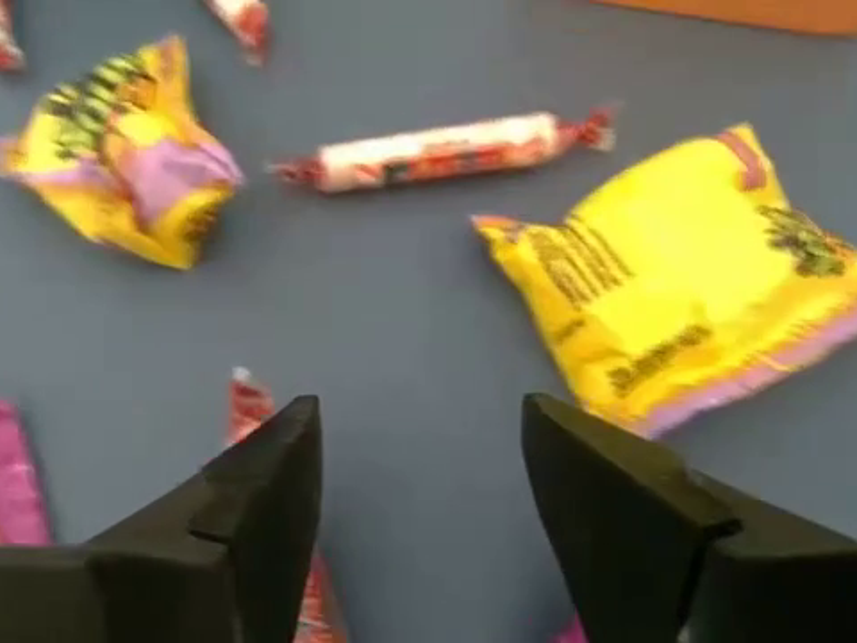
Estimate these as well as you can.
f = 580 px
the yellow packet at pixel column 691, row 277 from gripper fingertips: 7.0 cm
